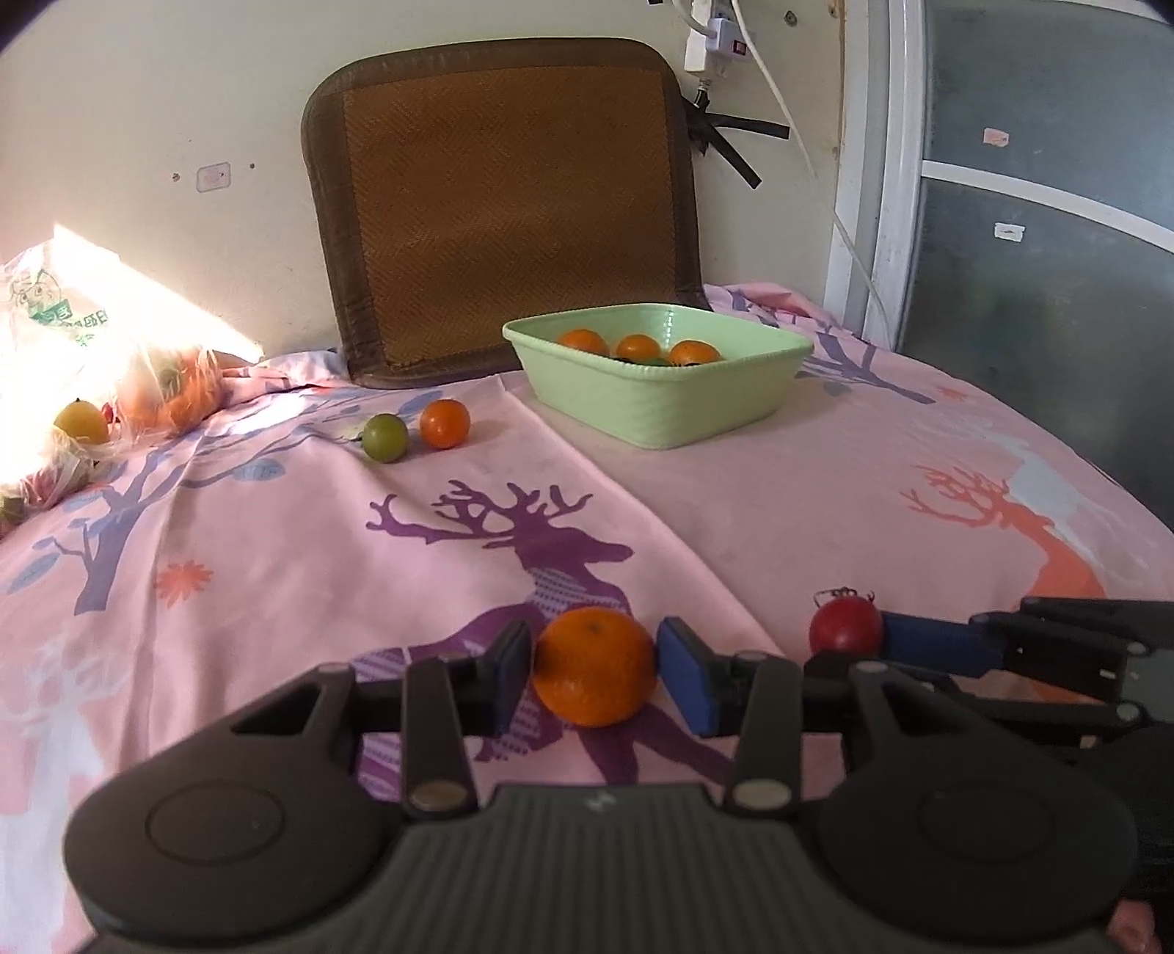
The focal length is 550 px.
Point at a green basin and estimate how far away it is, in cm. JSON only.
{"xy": [661, 412], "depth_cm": 28.7}
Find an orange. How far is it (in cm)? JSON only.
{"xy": [593, 666], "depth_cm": 13.3}
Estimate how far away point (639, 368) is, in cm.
26.5
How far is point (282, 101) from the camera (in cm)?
31.9
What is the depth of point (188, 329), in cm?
38.3
